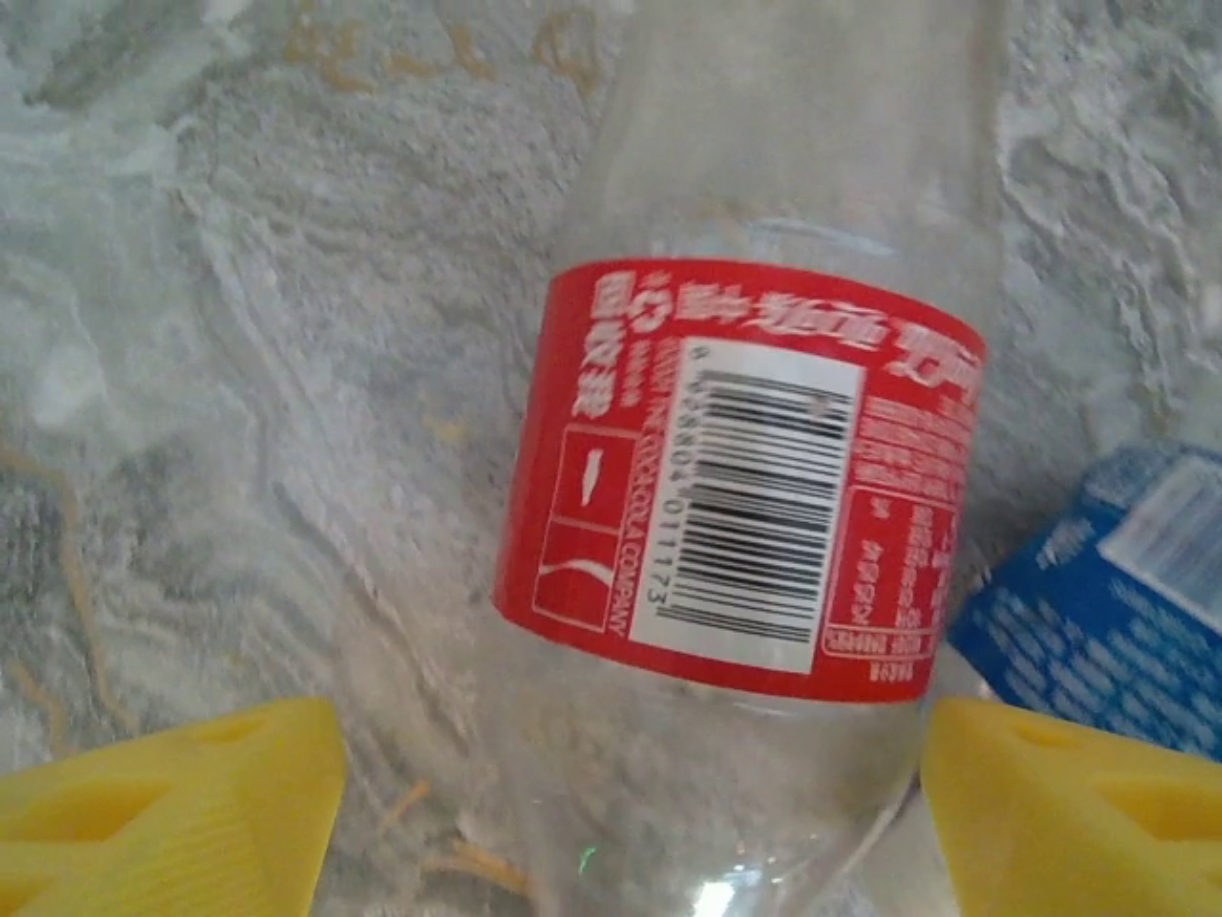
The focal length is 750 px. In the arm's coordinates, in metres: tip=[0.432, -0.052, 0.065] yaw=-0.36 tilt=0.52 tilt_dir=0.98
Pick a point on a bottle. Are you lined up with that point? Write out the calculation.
Bottle: pixel (728, 543)
Going straight down, the gripper lands at: (597, 662)
Error right in the picture ≈ 0.009 m
Error up in the picture ≈ 0.025 m
Picture right, in the arm's axes = (cos(yaw), sin(yaw)) = (cos(-0.36), sin(-0.36)) = (0.936, -0.352)
Picture up, in the arm's axes = (-sin(yaw), cos(yaw)) = (0.352, 0.936)
Move = error right × picture right + error up × picture up = 0.009 × (0.936, -0.352) + 0.025 × (0.352, 0.936) = (0.017, 0.020) m
Target = tip + move = (0.432, -0.052) + (0.017, 0.020) = (0.449, -0.032) m
Length of the move = √(0.017² + 0.020²) = 0.026 m
Lined up (within 0.02 m)? 0.026 ≥ 0.02, so no
